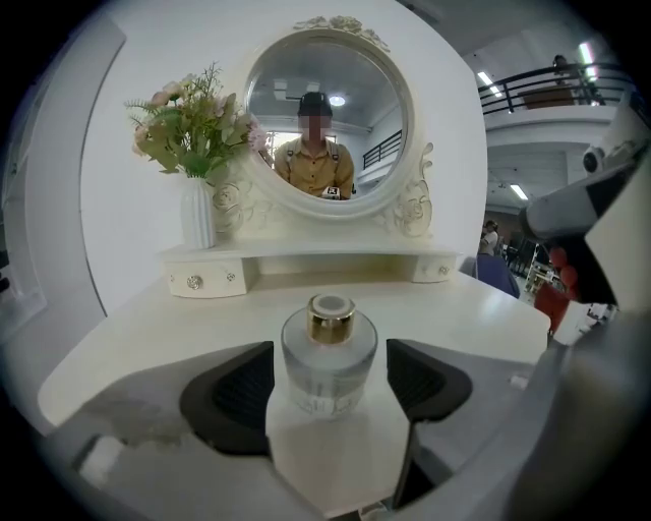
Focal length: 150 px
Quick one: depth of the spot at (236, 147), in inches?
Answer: about 9.1 inches
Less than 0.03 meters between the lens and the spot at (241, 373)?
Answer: no
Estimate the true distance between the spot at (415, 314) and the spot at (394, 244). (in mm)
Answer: about 173 millimeters
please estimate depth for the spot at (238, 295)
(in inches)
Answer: about 10.5 inches
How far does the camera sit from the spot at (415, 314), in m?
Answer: about 0.246 meters
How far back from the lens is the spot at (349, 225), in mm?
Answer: about 390 millimeters
